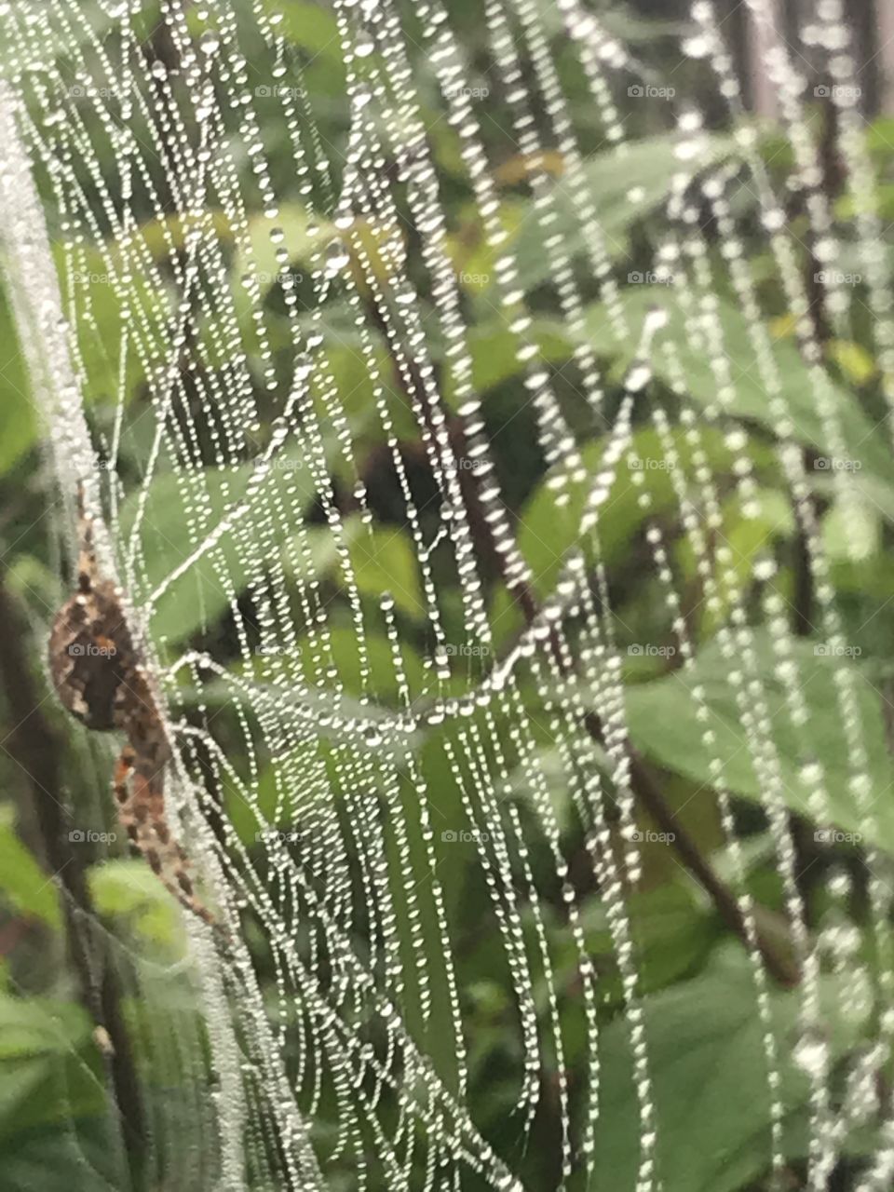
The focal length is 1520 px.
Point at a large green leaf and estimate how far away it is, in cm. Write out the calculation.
Pixel: (618, 507)
Endpoints: (494, 614), (752, 440)
Apparent size = √((752 - 494)² + (614 - 440)²) = 311 px
Physical size ≈ 3.8 cm
Depth = focal length × physical size / apparent size = 1520 × 3.8 / 311 = 18.6 cm
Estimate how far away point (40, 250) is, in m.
0.20
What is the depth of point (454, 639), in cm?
19.1
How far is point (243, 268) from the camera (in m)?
0.19
